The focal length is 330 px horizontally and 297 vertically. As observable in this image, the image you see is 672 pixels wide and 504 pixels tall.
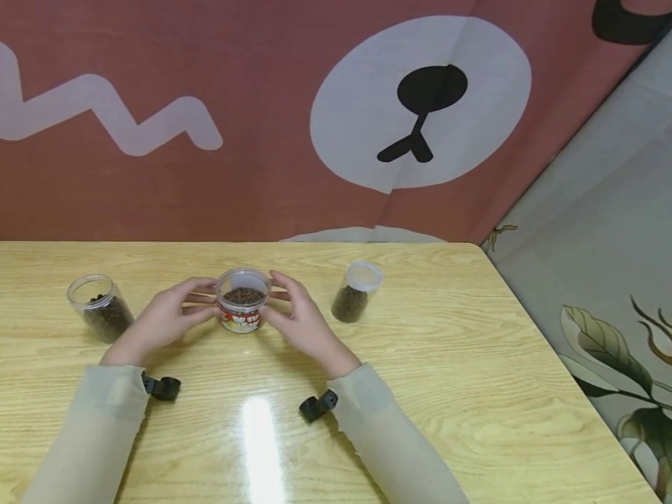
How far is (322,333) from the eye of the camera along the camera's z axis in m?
0.43

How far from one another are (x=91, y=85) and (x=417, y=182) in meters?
0.51

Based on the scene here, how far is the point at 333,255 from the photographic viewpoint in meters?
0.67

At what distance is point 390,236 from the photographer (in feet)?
2.38

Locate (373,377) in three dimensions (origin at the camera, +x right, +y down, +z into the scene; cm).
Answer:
(4.4, 16.7, 40.4)

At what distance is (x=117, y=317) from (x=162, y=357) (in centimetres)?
8.9

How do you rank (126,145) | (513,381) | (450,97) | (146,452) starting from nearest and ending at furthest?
(146,452) → (126,145) → (450,97) → (513,381)

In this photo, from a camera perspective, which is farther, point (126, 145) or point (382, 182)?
point (382, 182)

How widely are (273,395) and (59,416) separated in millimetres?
261

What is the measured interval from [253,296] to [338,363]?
191mm

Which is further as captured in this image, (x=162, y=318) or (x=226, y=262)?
(x=226, y=262)

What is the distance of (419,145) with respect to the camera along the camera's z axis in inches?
21.79

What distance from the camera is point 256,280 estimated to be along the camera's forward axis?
1.770ft

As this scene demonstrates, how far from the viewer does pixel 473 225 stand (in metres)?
0.75

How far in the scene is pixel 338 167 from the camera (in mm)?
544

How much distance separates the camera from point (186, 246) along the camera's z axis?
1.998 feet

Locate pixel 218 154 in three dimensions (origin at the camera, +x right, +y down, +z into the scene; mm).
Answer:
(-175, -161, 479)

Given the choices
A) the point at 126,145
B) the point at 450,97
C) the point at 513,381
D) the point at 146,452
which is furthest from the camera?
the point at 513,381

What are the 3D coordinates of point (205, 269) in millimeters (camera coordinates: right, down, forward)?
(-236, 36, 577)

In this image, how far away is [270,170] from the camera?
521 mm

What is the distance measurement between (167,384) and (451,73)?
0.59 metres

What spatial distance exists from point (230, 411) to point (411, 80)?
54.6 cm
